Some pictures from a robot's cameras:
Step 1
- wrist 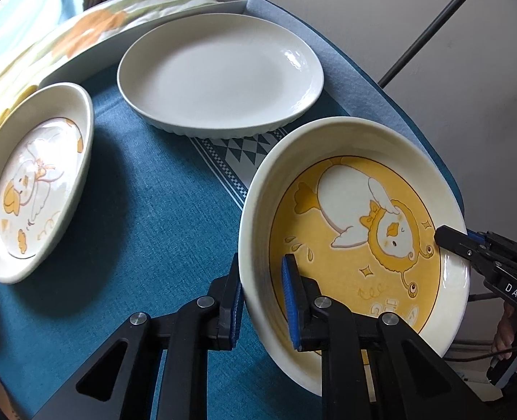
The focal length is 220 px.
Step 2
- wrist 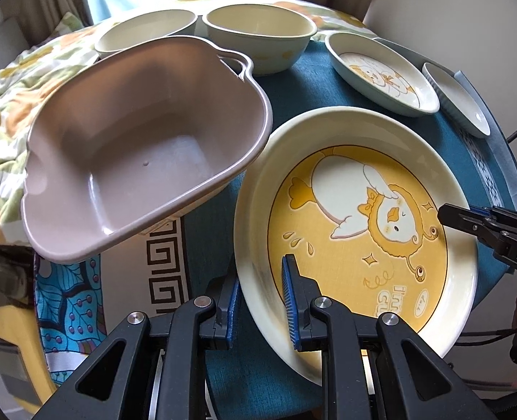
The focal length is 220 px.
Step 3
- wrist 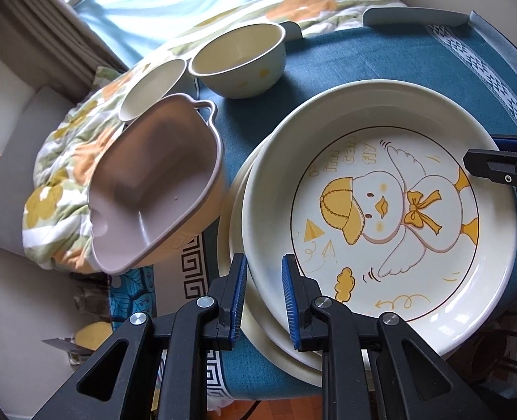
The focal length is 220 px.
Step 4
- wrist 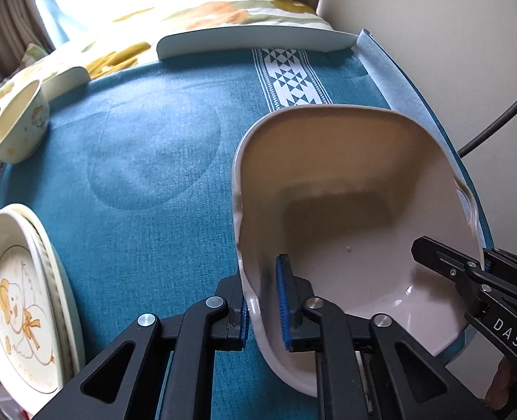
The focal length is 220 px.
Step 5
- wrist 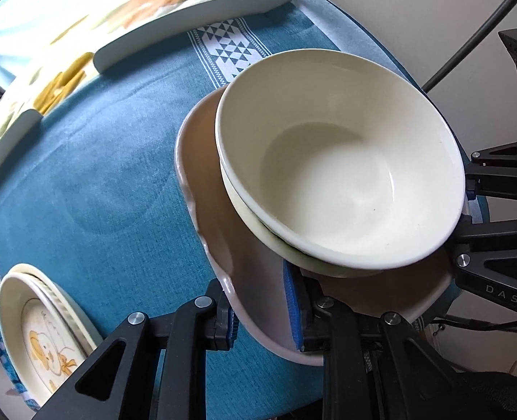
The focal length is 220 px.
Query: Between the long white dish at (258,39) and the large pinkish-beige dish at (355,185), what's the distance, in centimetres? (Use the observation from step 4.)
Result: approximately 21.0 cm
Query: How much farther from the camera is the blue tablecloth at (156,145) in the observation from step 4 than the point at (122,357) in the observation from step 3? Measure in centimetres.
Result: 11.9 cm
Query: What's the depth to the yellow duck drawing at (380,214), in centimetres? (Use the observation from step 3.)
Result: approximately 12.6 cm
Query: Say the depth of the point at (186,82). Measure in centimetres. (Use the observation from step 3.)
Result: approximately 22.1 cm
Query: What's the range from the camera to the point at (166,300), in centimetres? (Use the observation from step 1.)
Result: approximately 11.7 cm
